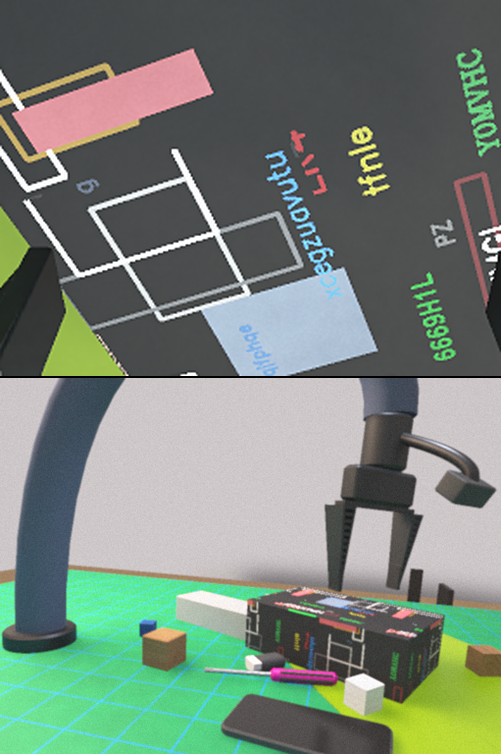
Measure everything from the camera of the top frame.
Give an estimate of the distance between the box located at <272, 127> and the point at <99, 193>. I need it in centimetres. 4.8 centimetres
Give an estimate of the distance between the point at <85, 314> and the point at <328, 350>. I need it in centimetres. 7.4 centimetres
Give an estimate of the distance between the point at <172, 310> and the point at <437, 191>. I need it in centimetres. 8.4 centimetres
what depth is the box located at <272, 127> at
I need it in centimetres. 16.0 centimetres
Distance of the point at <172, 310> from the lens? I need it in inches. 7.7 inches
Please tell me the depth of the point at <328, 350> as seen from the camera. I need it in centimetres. 20.6 centimetres
